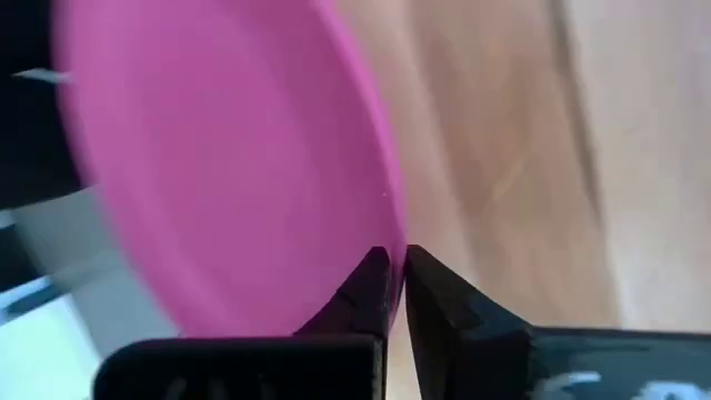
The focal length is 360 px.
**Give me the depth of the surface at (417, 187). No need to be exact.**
14cm.

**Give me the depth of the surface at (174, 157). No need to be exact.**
17cm.

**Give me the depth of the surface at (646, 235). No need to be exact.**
11cm.

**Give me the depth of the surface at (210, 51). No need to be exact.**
14cm.

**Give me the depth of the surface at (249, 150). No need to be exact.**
15cm.

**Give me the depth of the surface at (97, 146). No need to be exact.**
17cm.

